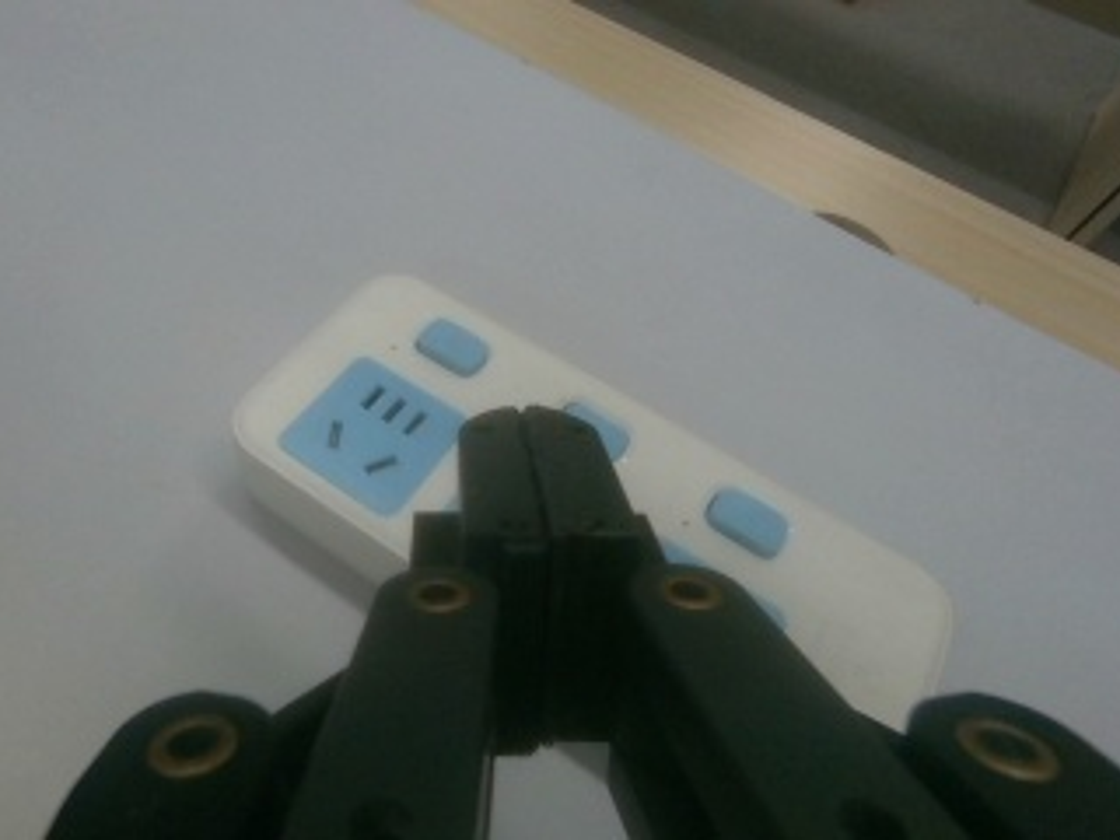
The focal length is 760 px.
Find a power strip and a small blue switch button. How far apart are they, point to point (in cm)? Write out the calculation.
Power strip: at (411, 362), depth ≈ 19.7 cm
Small blue switch button: at (747, 516), depth ≈ 17.7 cm
Difference across the image ≈ 8.8 cm
Depth difference = 19.7 − 17.7 = 2.0 cm
Straight-line distance = √(difference across the image² + depth difference²) = √(8.8² + 2.0²) = 9.0 cm
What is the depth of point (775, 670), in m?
0.061
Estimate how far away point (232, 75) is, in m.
0.303
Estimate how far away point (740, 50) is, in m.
1.703
